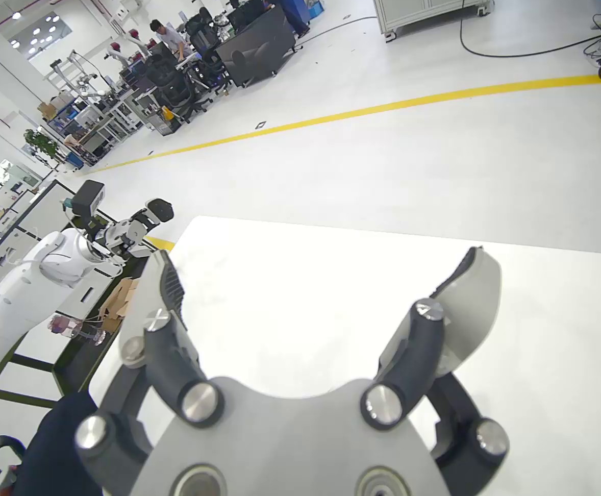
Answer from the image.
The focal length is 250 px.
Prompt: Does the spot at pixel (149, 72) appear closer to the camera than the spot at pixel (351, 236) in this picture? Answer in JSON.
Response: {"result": false}

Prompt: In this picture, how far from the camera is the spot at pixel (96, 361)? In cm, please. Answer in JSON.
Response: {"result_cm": 86.9}

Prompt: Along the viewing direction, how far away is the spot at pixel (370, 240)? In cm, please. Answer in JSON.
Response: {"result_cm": 48.4}

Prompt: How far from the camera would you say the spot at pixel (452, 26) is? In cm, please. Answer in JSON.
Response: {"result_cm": 205.5}

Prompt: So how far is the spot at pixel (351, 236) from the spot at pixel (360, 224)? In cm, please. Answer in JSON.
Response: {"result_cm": 81.5}

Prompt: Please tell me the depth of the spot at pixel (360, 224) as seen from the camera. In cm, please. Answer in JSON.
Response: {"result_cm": 129.0}

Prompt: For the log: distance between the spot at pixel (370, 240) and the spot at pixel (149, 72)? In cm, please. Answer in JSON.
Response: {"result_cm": 372.2}

